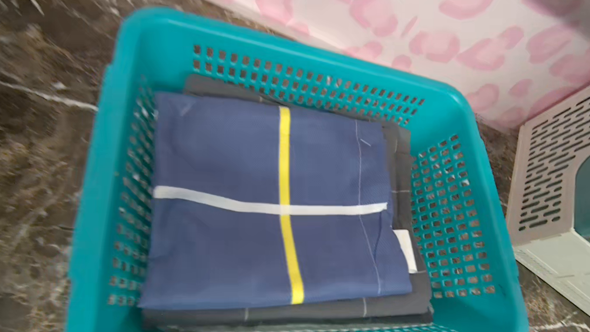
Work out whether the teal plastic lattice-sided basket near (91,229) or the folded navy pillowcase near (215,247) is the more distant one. That would be the folded navy pillowcase.
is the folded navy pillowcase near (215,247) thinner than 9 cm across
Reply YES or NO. NO.
